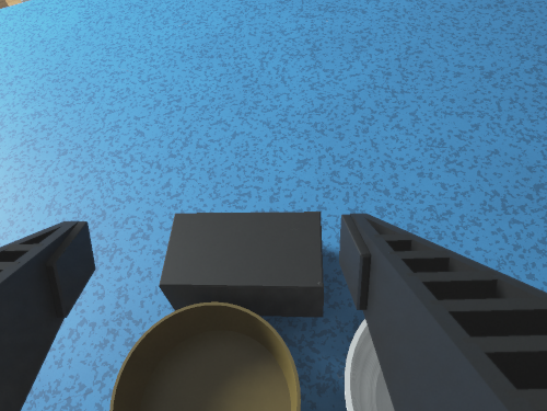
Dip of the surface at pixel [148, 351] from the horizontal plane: 83 deg
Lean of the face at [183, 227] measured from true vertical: 90 deg
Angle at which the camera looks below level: 54 deg
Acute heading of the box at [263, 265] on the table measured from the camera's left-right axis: 2 deg
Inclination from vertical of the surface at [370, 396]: 53 deg
